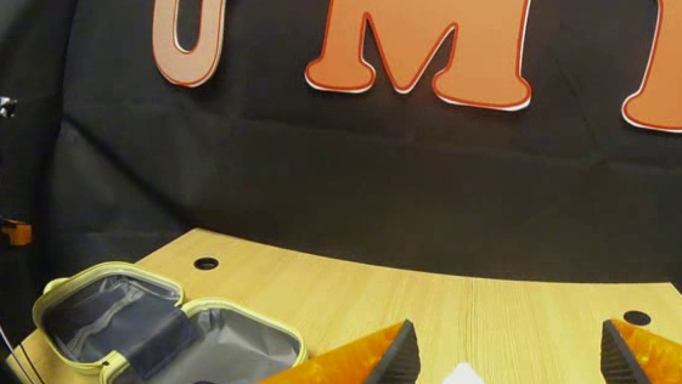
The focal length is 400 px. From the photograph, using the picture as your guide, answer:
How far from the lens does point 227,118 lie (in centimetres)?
73.2

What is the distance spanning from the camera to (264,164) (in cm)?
74.8

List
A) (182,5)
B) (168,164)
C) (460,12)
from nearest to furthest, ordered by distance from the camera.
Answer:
(460,12) → (182,5) → (168,164)

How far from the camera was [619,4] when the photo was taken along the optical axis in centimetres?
42.8

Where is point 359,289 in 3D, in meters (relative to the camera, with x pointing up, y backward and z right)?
(-0.197, -0.711, 0.025)

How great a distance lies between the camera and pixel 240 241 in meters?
0.871

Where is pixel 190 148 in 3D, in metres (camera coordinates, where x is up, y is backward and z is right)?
(0.095, -0.798, -0.326)

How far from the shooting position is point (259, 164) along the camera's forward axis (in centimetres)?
75.1

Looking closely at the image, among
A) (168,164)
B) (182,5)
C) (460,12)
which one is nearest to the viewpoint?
(460,12)

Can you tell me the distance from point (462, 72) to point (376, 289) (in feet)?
1.471

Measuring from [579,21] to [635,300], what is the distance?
0.593 meters

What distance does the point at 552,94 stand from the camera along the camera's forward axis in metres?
0.523

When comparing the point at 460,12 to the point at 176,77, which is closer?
the point at 460,12

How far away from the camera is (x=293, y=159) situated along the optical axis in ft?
2.377

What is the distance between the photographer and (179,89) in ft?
2.464

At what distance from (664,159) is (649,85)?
150mm

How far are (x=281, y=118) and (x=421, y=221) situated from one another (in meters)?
0.322

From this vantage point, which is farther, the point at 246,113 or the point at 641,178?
the point at 246,113

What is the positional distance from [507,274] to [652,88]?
0.460 meters

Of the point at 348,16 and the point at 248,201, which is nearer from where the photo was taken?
the point at 348,16

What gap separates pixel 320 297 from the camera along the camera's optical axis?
2.262 ft

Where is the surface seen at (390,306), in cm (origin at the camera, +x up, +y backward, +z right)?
(-21.9, -65.6, 7.5)

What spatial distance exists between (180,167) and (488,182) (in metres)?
0.636
